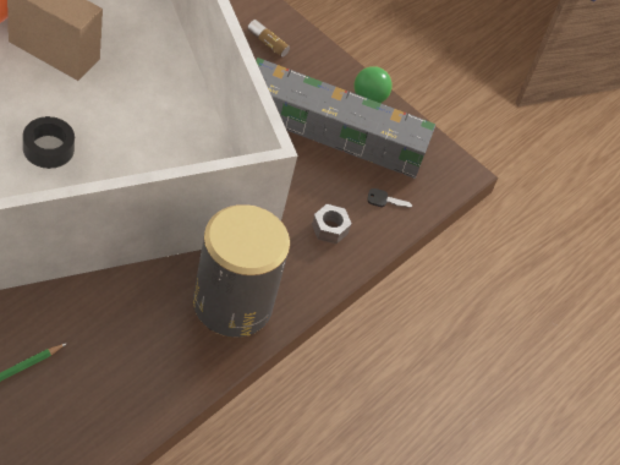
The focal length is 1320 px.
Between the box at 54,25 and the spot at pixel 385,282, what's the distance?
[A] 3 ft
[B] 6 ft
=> [A]
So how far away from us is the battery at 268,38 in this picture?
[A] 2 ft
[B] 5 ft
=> [B]
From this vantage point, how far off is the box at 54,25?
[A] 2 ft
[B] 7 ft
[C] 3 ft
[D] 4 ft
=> [D]
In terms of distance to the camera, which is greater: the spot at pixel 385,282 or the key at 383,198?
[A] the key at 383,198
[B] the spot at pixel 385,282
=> [B]
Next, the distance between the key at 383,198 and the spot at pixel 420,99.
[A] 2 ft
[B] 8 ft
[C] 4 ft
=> [C]
